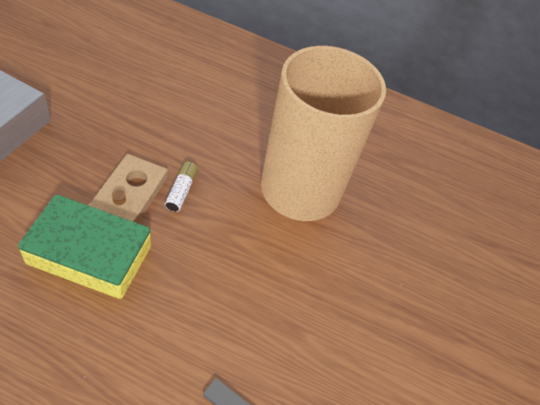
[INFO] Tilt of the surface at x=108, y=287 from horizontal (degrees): 89
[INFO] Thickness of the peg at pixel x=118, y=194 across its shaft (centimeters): 1.1
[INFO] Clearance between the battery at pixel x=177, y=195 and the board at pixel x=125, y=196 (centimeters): 1.0
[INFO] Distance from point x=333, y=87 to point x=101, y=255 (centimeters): 23.9
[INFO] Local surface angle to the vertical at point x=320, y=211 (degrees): 1
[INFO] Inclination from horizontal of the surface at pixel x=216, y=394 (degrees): 0
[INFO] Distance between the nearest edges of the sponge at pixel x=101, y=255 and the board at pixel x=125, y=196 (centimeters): 0.6
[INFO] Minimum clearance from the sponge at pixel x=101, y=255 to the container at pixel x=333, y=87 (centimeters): 11.6
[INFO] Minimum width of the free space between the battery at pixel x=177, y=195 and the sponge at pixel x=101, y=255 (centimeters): 3.9
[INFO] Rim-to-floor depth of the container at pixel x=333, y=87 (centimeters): 13.1
